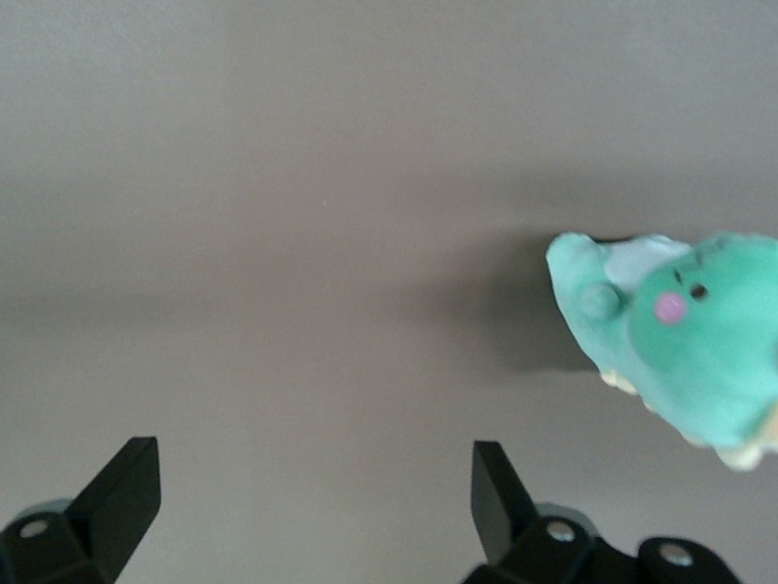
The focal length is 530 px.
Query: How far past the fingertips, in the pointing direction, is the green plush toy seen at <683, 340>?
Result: around 12.5 centimeters
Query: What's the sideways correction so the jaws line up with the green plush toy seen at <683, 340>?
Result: right: 19.2 centimeters
